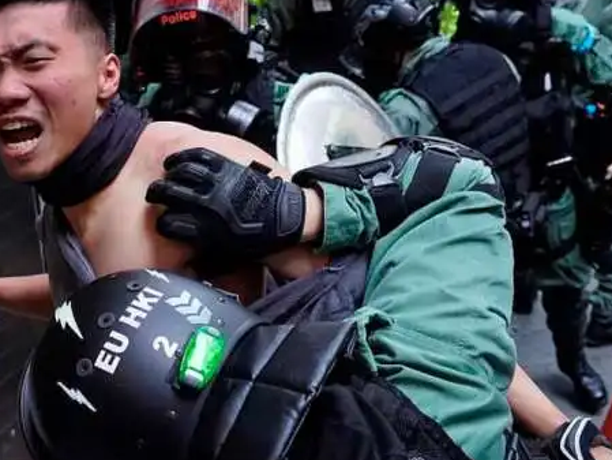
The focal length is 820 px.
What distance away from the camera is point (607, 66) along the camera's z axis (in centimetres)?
362

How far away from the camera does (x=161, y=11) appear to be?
9.00 ft

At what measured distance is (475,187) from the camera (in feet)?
5.74

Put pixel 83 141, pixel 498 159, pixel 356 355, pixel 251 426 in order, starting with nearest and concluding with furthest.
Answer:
1. pixel 251 426
2. pixel 356 355
3. pixel 83 141
4. pixel 498 159

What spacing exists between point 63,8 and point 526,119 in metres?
2.21

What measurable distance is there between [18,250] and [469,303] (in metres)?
1.78

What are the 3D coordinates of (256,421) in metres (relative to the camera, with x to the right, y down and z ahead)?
(-0.06, 0.25, 1.05)

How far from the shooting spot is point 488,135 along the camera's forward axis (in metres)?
3.14

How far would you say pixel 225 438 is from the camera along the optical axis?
1.07 meters

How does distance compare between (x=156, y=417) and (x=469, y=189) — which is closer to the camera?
(x=156, y=417)

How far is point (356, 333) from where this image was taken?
1.29m

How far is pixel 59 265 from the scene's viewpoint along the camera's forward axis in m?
1.78

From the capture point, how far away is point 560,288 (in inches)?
147

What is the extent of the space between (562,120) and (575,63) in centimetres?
29

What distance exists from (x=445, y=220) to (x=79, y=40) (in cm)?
81

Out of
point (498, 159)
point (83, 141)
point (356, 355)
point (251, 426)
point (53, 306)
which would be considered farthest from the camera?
point (498, 159)

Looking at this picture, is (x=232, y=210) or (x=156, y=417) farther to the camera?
(x=232, y=210)

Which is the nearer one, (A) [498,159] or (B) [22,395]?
(B) [22,395]

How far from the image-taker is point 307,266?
1.67 m

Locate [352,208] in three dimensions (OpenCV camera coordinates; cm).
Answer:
(9, -4, 161)

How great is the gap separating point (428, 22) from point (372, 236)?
187 cm

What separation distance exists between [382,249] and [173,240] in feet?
1.38

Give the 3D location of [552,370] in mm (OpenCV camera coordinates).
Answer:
(1176, 673, 4058)
